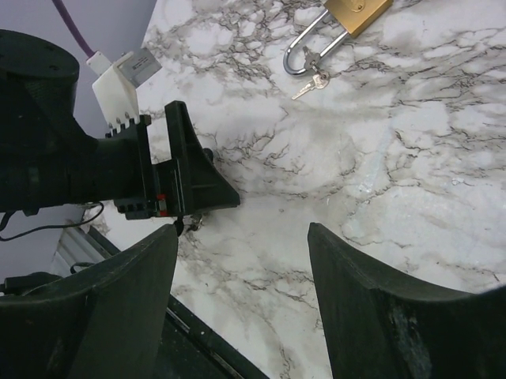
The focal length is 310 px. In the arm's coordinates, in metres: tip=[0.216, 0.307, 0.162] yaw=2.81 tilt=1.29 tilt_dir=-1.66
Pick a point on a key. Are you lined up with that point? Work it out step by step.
Key: pixel (320, 79)
Where the gripper would land if it went straight down: (358, 258)
Gap right in the picture ≈ -0.014 m
Gap up in the picture ≈ 0.180 m
Picture right, in the arm's axes = (cos(yaw), sin(yaw)) = (cos(2.81), sin(2.81)) = (-0.946, 0.326)
Picture up, in the arm's axes = (-sin(yaw), cos(yaw)) = (-0.326, -0.946)
Move = gap right × picture right + gap up × picture up = -0.014 × (-0.946, 0.326) + 0.180 × (-0.326, -0.946) = (-0.045, -0.175) m
Target = tip + move = (0.216, 0.307) + (-0.045, -0.175) = (0.171, 0.132) m
Distance to move = √((-0.045)² + (-0.175)²) = 0.181 m
Lined up (within 0.02 m)? 0.181 ≥ 0.02, so no
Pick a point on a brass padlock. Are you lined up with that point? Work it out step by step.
Brass padlock: pixel (356, 15)
Where the gripper would land if it went straight down: (358, 258)
Gap right in the picture ≈ 0.034 m
Gap up in the picture ≈ 0.221 m
Picture right, in the arm's axes = (cos(yaw), sin(yaw)) = (cos(2.81), sin(2.81)) = (-0.946, 0.326)
Picture up, in the arm's axes = (-sin(yaw), cos(yaw)) = (-0.326, -0.946)
Move = gap right × picture right + gap up × picture up = 0.034 × (-0.946, 0.326) + 0.221 × (-0.326, -0.946) = (-0.104, -0.198) m
Target = tip + move = (0.216, 0.307) + (-0.104, -0.198) = (0.112, 0.109) m
Distance to move = √((-0.104)² + (-0.198)²) = 0.224 m
Lined up (within 0.02 m)? 0.224 ≥ 0.02, so no
